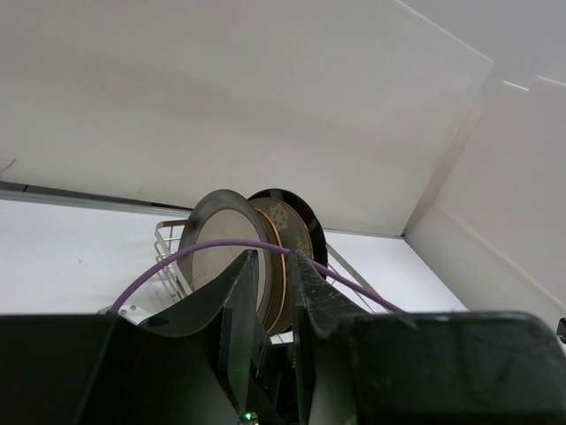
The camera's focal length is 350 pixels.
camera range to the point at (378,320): 3 centimetres
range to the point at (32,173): 64 centimetres
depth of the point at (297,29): 66 centimetres
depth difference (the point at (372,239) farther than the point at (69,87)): 42 centimetres
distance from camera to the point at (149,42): 59 centimetres
